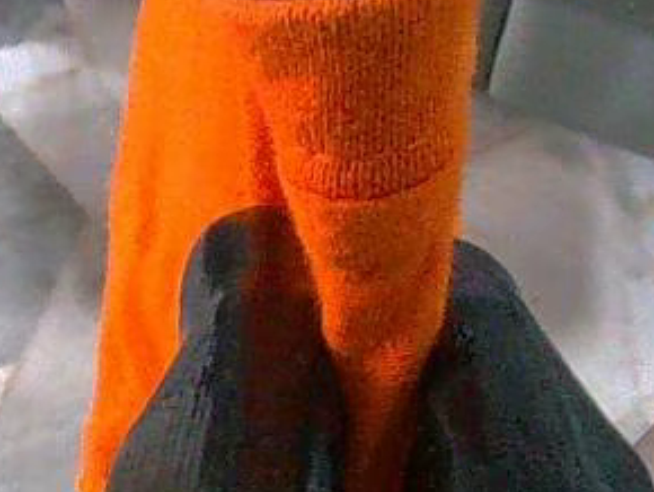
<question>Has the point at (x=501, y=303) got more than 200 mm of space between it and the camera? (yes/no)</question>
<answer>no</answer>
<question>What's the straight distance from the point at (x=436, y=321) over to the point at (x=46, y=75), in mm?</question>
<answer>Straight line: 1120 mm.</answer>
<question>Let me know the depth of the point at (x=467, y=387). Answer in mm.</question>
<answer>Roughly 65 mm.</answer>
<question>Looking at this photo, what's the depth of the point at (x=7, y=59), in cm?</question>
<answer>Around 112 cm.</answer>
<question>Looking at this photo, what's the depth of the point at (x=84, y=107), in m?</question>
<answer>1.08 m.</answer>
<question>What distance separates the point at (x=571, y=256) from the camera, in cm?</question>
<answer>Roughly 98 cm.</answer>
